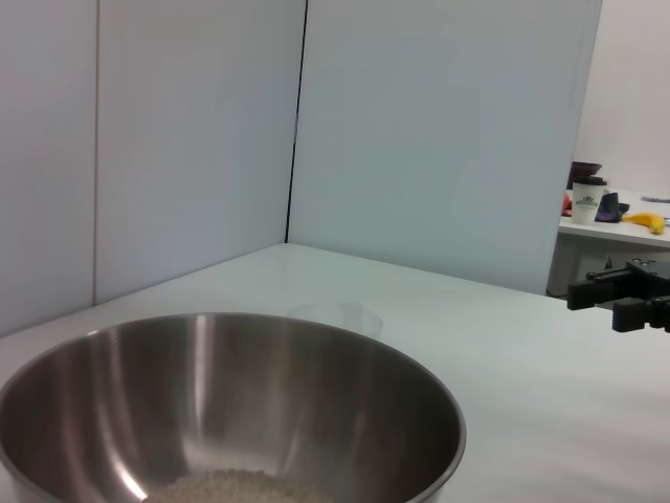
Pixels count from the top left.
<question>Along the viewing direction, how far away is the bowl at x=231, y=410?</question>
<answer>about 16 inches</answer>
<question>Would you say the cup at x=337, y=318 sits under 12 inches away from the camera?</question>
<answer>nope</answer>
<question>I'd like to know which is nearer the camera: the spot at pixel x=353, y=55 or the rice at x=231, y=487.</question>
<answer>the rice at x=231, y=487</answer>
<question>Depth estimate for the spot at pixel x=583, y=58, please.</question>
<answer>about 33 inches</answer>
